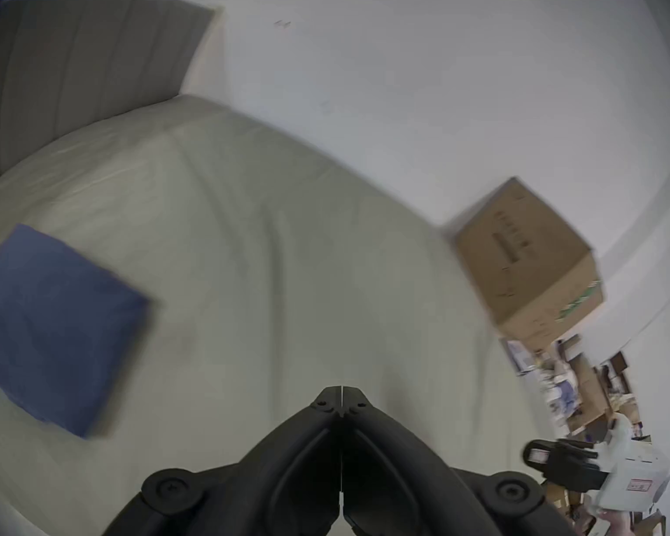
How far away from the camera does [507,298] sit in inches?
32.76

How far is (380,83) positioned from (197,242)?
89.8cm

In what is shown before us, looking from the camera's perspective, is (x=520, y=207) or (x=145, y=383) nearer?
(x=145, y=383)

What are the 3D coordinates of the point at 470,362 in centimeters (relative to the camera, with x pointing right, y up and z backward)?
(33.6, -23.1, -52.4)

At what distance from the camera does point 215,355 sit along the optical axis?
0.784 ft

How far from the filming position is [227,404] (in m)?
0.212

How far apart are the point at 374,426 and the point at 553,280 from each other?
3.239ft

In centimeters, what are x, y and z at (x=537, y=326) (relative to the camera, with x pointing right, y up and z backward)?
(88.1, -24.3, -82.0)

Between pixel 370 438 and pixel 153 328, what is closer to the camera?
pixel 370 438

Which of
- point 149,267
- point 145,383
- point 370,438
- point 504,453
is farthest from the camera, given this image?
point 504,453

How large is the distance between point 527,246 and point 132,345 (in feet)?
3.936

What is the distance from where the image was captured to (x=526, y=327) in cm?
82.4

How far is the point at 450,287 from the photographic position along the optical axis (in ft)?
2.446

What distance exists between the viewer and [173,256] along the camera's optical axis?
0.925 ft

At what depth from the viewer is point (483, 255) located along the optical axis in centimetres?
103.3

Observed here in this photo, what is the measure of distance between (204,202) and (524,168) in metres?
1.377

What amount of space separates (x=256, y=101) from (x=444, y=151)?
2.700ft

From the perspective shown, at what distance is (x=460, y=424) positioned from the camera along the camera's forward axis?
364 millimetres

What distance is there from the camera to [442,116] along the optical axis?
0.852m

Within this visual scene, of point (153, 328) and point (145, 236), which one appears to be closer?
point (153, 328)

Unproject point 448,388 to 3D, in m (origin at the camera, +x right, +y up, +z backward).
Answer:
(0.221, -0.234, -0.413)

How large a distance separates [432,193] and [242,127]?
0.874m

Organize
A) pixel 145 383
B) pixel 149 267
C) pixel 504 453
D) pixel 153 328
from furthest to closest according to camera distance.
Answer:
pixel 504 453 → pixel 149 267 → pixel 153 328 → pixel 145 383
